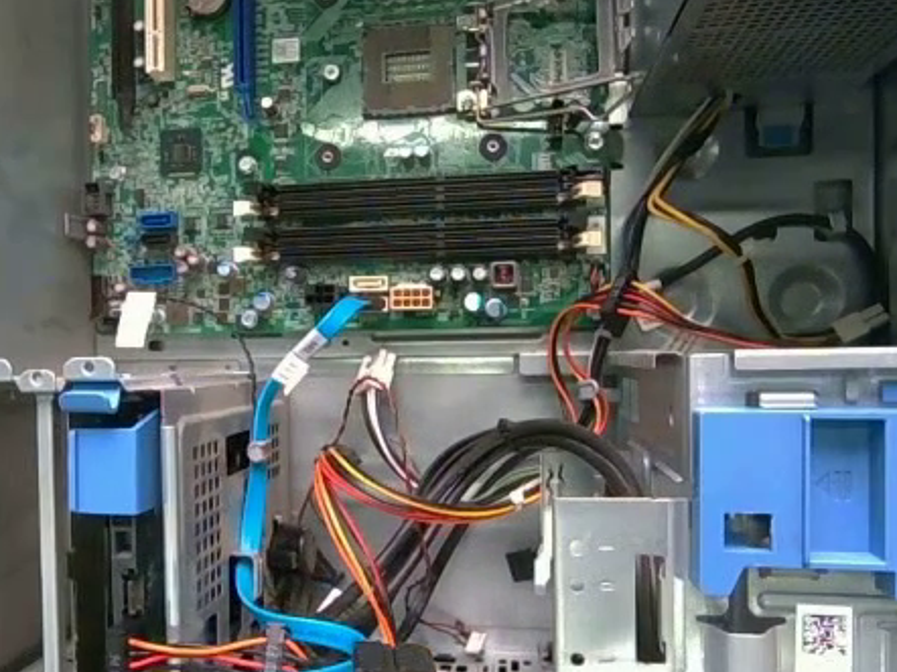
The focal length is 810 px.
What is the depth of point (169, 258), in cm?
38.9
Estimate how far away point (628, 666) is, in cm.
21.1
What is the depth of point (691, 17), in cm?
25.1
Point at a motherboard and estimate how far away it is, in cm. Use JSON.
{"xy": [354, 68], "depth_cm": 37.0}
